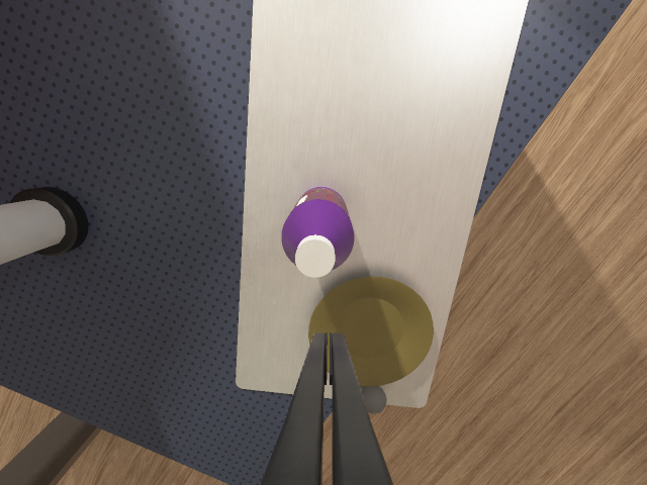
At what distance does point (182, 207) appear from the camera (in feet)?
1.380

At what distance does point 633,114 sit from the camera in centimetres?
99.0

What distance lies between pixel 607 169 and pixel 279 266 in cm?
119.5

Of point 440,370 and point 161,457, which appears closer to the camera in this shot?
point 440,370

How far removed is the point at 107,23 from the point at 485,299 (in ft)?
4.159

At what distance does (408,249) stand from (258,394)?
0.330 meters

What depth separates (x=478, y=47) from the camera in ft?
1.183

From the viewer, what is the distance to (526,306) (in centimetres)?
117.9

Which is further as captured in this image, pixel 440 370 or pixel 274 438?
pixel 440 370

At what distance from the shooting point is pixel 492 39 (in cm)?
35.8

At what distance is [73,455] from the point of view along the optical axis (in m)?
1.141

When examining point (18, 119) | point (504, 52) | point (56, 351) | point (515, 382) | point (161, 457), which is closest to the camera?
point (504, 52)

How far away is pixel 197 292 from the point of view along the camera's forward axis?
0.455 metres

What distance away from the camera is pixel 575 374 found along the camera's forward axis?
4.122 feet

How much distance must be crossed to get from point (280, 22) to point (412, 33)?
5.95 inches

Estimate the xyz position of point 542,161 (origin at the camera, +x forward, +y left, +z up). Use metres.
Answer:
(1.034, -0.720, 0.268)

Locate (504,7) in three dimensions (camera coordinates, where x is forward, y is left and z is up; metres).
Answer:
(0.349, -0.202, 0.261)
